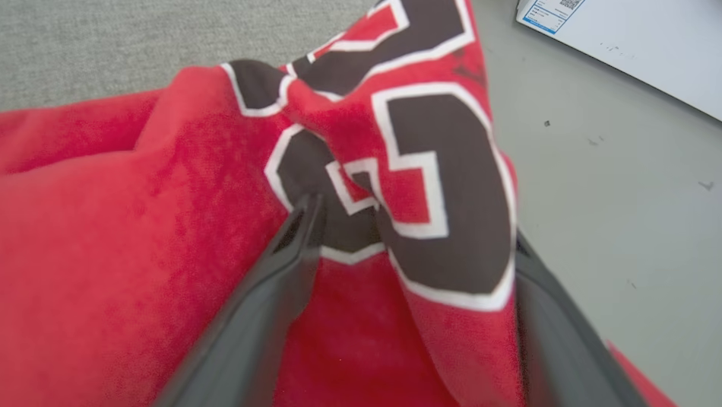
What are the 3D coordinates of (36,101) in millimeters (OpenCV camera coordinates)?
(-104, -33, 122)

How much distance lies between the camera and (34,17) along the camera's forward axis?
0.438ft

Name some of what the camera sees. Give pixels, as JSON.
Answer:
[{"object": "grey floor", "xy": [706, 279]}, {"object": "white washing machine", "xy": [666, 27]}, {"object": "blue-edged label", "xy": [557, 1]}]

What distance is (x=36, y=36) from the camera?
131 mm

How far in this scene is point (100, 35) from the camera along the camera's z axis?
0.14 metres

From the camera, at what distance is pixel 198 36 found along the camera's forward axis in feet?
0.48

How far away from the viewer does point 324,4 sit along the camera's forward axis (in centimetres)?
17.8

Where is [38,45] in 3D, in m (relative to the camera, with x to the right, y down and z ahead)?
(-0.111, -0.054, 0.130)

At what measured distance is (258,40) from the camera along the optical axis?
15.5cm

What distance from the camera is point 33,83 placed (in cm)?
12.4

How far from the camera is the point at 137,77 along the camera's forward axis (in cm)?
13.4
